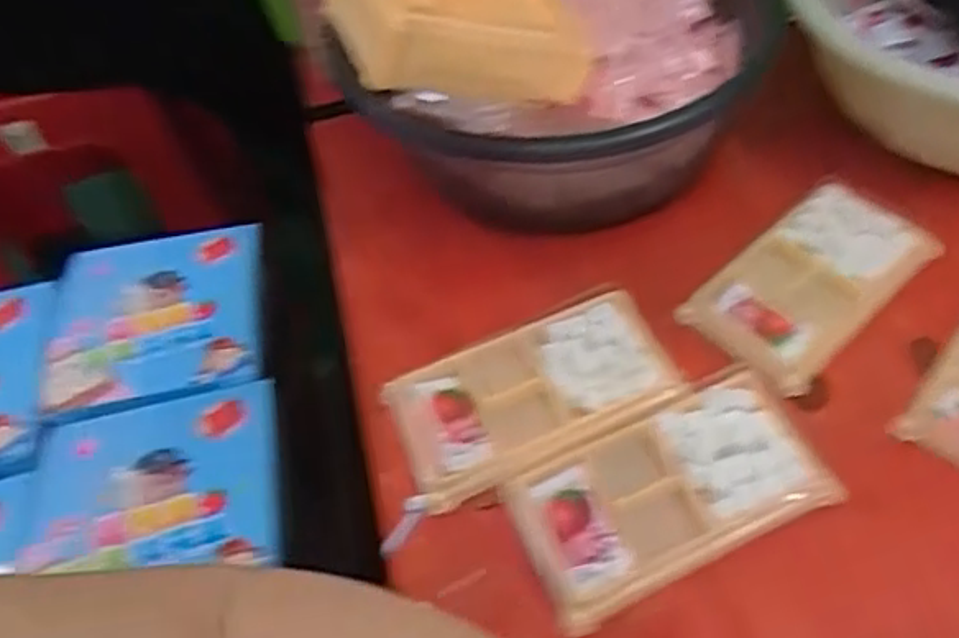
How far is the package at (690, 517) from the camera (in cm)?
42.5
